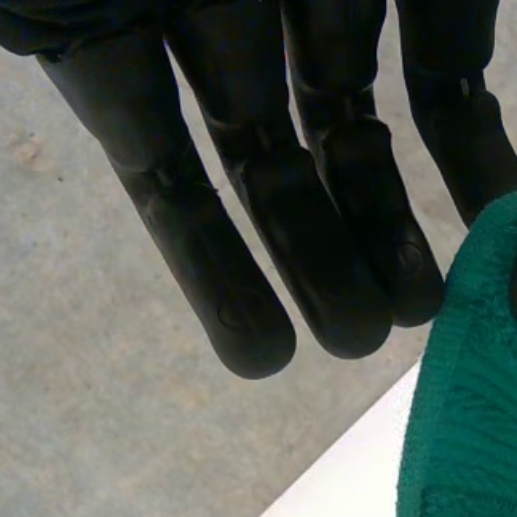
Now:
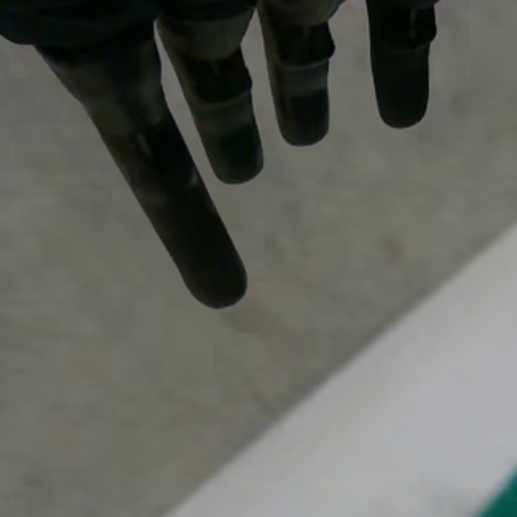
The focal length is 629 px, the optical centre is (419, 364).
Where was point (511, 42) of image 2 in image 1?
out of view
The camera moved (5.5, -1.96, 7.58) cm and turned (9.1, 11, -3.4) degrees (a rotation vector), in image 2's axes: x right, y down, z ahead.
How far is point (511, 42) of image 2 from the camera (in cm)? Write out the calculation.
Match in image 1: out of view, so can't triangulate
Estimated depth ≈ 79.2 cm
